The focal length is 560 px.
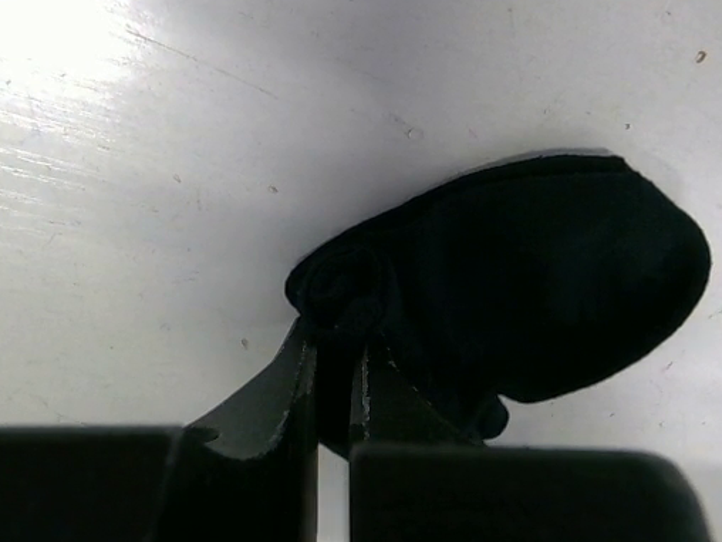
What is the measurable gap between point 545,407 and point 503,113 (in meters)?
0.124

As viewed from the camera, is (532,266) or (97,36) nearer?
(97,36)

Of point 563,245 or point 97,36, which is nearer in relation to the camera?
point 97,36

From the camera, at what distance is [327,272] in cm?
14.4

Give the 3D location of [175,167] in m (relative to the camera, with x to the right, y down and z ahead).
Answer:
(-0.042, -0.024, 0.127)

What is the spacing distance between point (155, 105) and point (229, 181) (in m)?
0.023

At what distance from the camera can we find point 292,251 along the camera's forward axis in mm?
147

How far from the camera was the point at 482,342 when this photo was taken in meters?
0.168

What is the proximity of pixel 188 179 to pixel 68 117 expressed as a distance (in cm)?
2.7

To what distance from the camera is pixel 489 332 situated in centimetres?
16.7

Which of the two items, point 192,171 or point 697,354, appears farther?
point 697,354

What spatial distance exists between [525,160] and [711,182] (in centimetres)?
6.2

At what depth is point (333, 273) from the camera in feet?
0.474

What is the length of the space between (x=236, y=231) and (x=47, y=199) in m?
0.043

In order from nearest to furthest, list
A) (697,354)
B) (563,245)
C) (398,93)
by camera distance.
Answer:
(398,93) < (563,245) < (697,354)

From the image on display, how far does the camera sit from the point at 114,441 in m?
0.034

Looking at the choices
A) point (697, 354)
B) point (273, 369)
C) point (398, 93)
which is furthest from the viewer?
point (697, 354)

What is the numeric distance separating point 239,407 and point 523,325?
0.104 meters

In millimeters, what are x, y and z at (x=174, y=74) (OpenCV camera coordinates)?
(-39, -41, 115)

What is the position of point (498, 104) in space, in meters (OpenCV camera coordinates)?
(0.033, -0.040, 0.133)

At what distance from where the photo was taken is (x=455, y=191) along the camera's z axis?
143mm

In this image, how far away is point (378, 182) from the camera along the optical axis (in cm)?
13.9

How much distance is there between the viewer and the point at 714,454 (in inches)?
10.30
